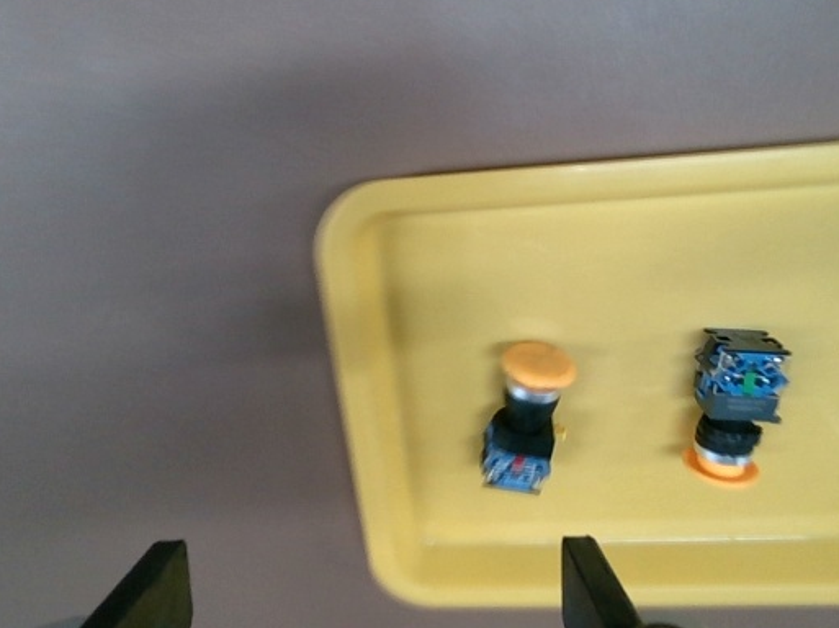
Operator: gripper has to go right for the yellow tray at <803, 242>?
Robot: Yes
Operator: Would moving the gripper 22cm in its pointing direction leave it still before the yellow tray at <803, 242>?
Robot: No
